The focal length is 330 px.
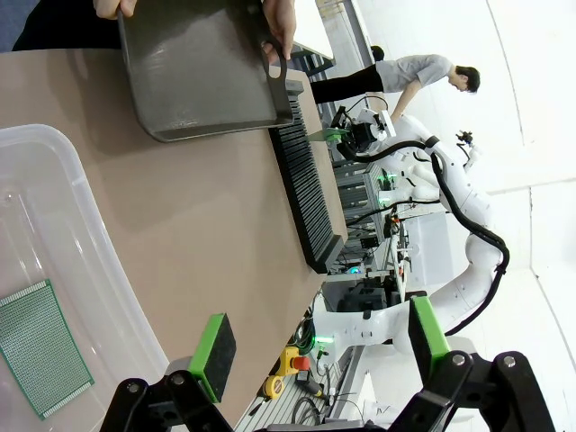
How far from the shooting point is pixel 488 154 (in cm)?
364.2

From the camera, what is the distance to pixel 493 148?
3585 mm

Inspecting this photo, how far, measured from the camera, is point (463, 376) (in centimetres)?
7.8

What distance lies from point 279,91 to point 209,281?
392mm

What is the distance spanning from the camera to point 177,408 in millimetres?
83

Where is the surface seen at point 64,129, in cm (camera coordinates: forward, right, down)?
(28.6, -24.3, -9.9)

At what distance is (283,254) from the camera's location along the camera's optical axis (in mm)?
705

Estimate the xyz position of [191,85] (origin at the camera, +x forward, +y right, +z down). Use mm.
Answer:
(423, -138, -191)

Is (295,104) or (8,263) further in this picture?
(295,104)

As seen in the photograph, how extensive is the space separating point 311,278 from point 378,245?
6.606 feet

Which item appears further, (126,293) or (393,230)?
(393,230)

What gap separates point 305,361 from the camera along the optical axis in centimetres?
81.4

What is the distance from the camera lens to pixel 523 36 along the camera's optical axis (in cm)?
283.9

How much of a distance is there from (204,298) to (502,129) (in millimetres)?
4338

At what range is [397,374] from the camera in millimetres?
2991

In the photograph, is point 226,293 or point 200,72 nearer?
point 200,72

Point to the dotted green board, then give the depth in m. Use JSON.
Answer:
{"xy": [40, 346], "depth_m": 0.230}

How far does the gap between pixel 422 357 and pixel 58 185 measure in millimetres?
266
